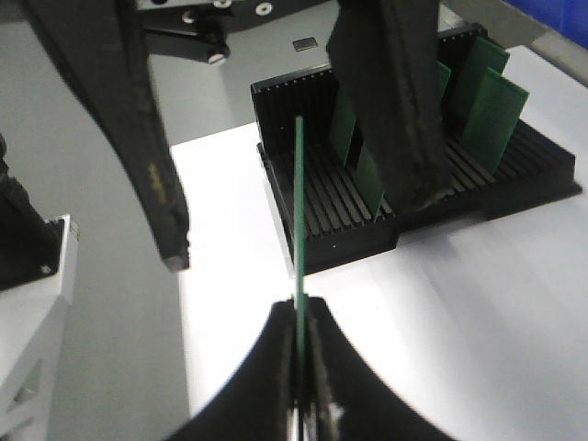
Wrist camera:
How far away does the point at column 533, row 108 sit from the point where this was shot?
Answer: Somewhere near 0.513 metres.
How far away does the point at column 553, row 428 sit from the point where this was shot?
Answer: Somewhere near 0.287 metres.
How far away does the point at column 16, row 417 sit from the point where this was shot?
Answer: Somewhere near 0.357 metres.
How far away does the point at column 431, row 344 sit from the point where this was shot?
Answer: Somewhere near 0.339 metres.
How far away does the point at column 500, row 360 sit from the point where this was shot?
Answer: Somewhere near 0.322 metres.
How far away does the point at column 180, row 258 sit from the point where this was shot?
Answer: Somewhere near 0.100 metres.
Quick one: depth of the point at column 18, row 392?
Answer: Roughly 0.369 metres.
